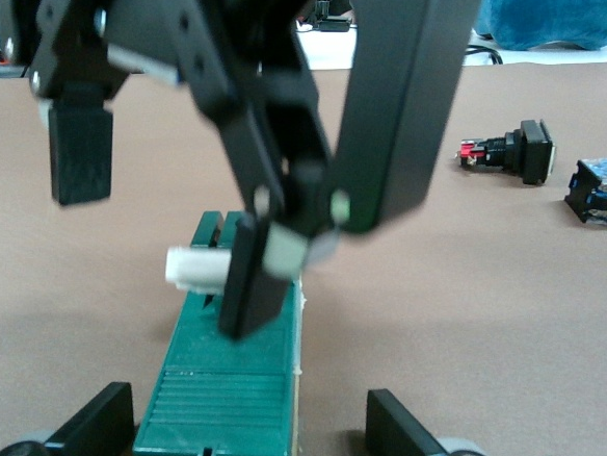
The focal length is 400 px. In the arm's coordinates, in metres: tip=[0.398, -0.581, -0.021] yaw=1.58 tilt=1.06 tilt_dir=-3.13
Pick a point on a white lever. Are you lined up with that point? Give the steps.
White lever: pixel (196, 266)
Where the gripper would land, going straight down: (252, 403)
Offset right in the image ≈ -0.015 m
Offset up in the image ≈ 0.009 m
Image right, in the arm's axes = (cos(yaw), sin(yaw)) = (cos(1.58), sin(1.58)) = (-0.009, 1.000)
Image up, in the arm's axes = (-sin(yaw), cos(yaw)) = (-1.000, -0.009)
Move = offset right · image right + offset up · image up = -0.015 · (-0.009, 1.000) + 0.009 · (-1.000, -0.009) = (-0.009, -0.015) m
New position = tip + move = (0.398, -0.581) + (-0.009, -0.015) = (0.389, -0.596) m
Length of the move = √((-0.009)² + (-0.015)²) = 0.017 m
Lined up (within 0.02 m)? 0.017 < 0.02, so yes
